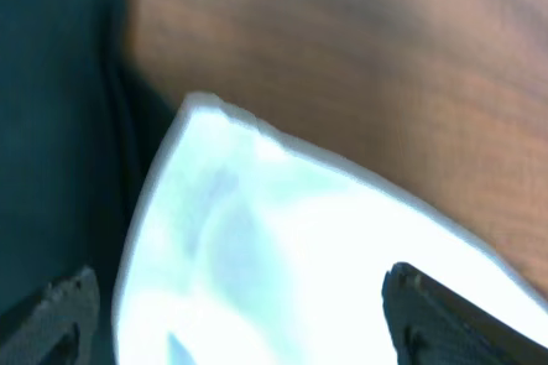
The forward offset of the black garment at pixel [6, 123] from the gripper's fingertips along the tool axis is fifty-two millimetres.
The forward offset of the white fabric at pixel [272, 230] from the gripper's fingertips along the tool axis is forty millimetres.
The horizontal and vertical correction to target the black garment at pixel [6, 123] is seventy-eight millimetres to the left and twenty millimetres up.
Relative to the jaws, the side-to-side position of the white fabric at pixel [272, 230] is twelve millimetres to the right.
